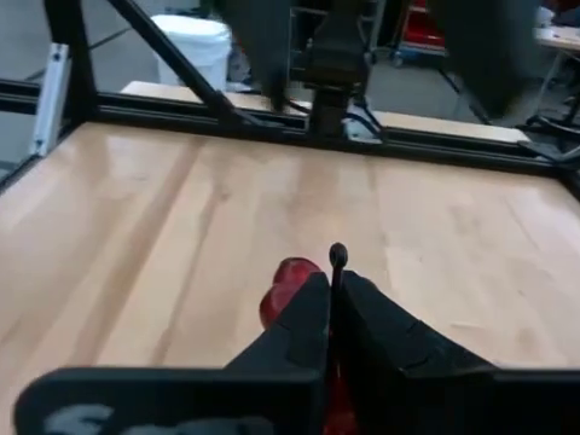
estimated depth of the spot at [405, 228]: 44.6 centimeters
depth to the spot at [274, 33]: 6.7 centimeters
the spot at [97, 337] distance from lens: 29.4 centimeters
the spot at [52, 183] camera distance: 44.4 centimeters
depth to the spot at [357, 30]: 49.5 centimeters
